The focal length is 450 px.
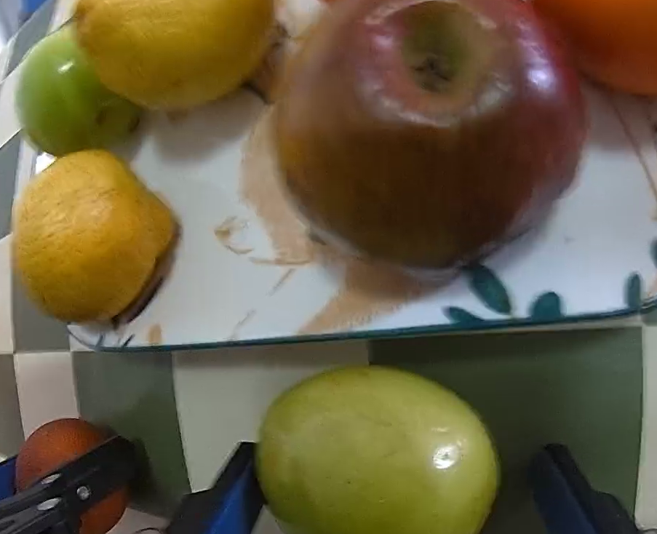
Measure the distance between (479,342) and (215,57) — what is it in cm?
10.6

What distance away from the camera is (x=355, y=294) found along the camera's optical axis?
109 millimetres

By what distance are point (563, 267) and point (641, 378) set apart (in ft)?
0.135

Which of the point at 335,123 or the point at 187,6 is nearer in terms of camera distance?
the point at 335,123

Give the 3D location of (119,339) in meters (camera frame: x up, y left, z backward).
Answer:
(-0.021, 0.070, -0.136)

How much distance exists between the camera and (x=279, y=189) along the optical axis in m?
0.133

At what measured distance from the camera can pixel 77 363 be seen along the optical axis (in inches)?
7.35

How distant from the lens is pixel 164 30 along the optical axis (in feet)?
0.324

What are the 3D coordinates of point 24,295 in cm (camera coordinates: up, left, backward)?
(-0.9, 17.7, -21.6)

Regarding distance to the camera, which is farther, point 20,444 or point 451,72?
point 20,444

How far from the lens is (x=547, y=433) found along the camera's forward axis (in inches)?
4.01

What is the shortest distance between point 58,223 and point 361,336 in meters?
0.088

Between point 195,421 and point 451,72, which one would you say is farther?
point 195,421

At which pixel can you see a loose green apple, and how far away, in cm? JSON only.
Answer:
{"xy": [378, 478], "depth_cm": 7.9}

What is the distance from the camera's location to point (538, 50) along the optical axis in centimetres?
5.6

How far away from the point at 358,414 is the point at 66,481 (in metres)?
0.105

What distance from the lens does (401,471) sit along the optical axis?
7.8 cm

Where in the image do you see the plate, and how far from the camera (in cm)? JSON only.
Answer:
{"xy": [610, 214], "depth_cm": 9.0}

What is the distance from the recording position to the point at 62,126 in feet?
0.436

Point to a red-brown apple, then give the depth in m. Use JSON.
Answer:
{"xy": [433, 116], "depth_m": 0.059}
